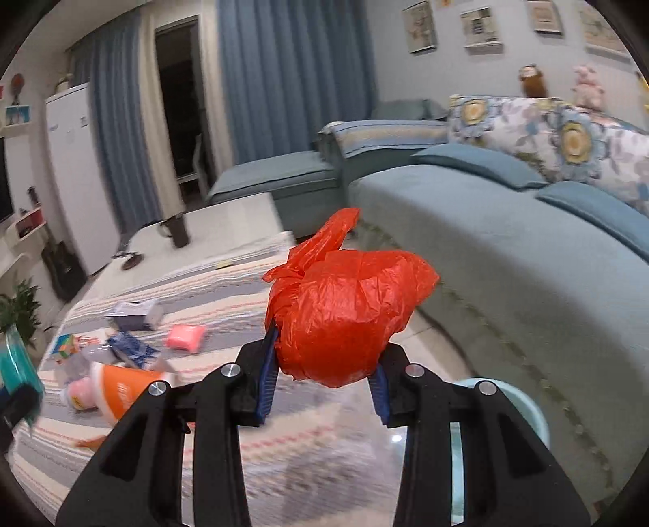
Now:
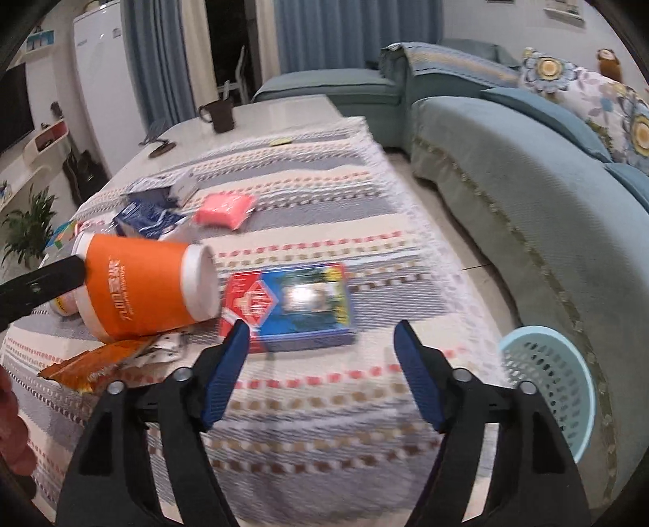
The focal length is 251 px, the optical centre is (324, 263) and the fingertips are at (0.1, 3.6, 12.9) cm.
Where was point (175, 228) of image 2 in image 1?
[154, 361]
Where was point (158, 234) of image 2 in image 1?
[143, 362]
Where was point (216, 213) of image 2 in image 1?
[179, 341]
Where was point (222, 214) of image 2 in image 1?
[184, 342]
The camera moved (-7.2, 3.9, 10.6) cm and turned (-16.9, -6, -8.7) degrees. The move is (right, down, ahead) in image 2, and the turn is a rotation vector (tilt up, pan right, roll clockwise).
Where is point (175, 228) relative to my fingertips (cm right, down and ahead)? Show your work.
Match in image 1: (154, 361)
Lens distortion: too large to triangulate
Estimated depth ~ 17.2 cm
Right of the camera ~ -11.8 cm
Down from the camera ~ -2.7 cm
Offset = (right, down, depth) - fingertips = (-11.8, -2.7, 17.2) - (0.1, 3.6, 12.9) = (-11.9, -6.3, 4.3) cm
Between the fingers? no
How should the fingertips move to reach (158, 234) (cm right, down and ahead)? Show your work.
Match in image 1: (143, 362)
Lens distortion: too large to triangulate
Estimated depth ~ 17.4 cm
Right of the camera ~ -13.8 cm
Down from the camera ~ -2.4 cm
Offset = (right, down, depth) - fingertips = (-13.8, -2.4, 17.4) - (0.1, 3.6, 12.9) = (-13.9, -6.0, 4.5) cm
Between the fingers? no
